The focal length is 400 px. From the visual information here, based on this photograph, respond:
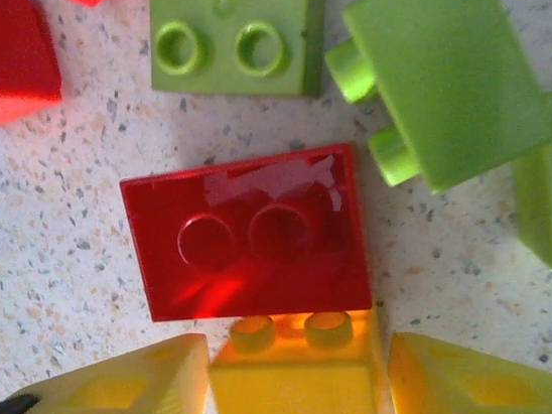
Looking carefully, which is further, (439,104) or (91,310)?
(91,310)

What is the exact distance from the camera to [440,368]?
7.0cm

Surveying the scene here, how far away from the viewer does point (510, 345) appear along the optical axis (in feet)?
0.299

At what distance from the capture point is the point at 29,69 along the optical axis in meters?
0.096

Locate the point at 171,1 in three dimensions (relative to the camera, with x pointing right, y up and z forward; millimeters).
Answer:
(-20, 39, 75)

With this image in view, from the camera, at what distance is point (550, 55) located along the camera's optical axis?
0.077m

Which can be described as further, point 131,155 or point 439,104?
point 131,155

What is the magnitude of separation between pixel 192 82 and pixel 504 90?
0.054 meters

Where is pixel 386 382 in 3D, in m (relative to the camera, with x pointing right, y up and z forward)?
(0.026, -0.041, 0.091)

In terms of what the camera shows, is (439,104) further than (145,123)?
No

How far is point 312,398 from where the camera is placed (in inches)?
2.80

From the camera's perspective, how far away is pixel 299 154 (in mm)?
73

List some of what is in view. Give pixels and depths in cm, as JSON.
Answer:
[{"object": "yellow-orange lego", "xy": [296, 389], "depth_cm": 7.2}, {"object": "red brick", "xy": [252, 234], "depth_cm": 7.9}]

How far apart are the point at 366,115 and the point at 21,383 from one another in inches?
5.61

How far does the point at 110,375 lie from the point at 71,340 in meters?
0.066

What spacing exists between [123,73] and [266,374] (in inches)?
3.20

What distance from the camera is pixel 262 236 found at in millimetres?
79

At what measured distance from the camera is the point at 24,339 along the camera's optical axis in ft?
0.433
